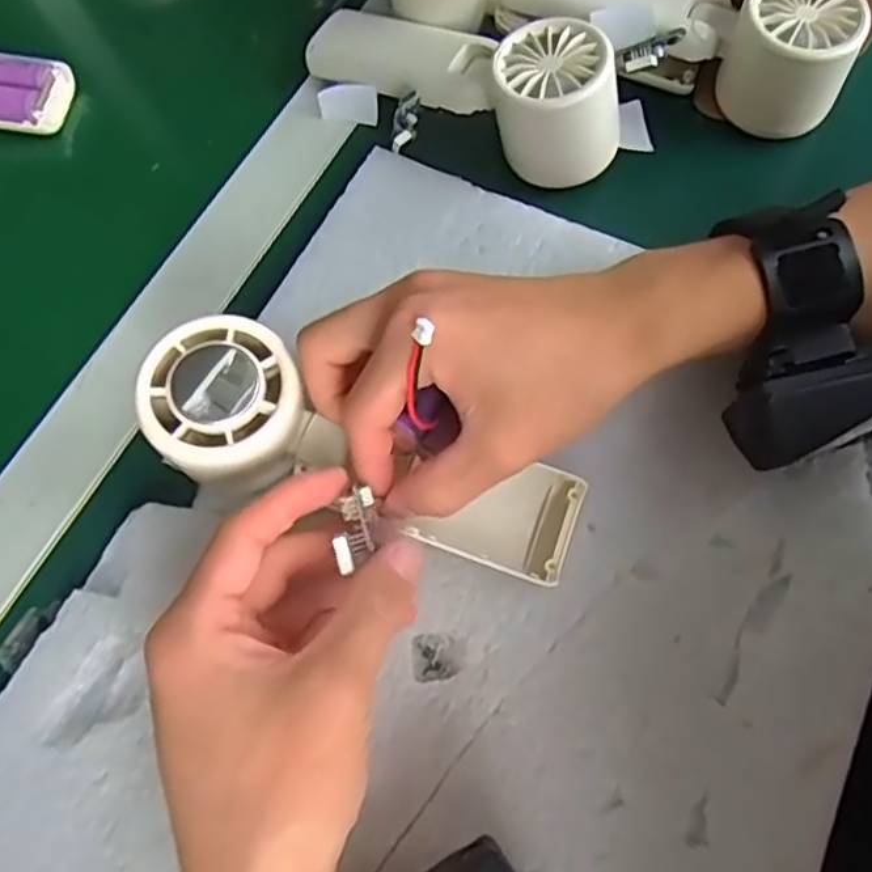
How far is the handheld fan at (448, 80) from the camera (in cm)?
36.7
